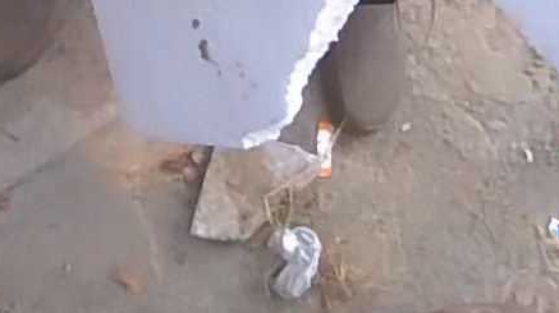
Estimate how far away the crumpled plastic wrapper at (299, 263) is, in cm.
90.9
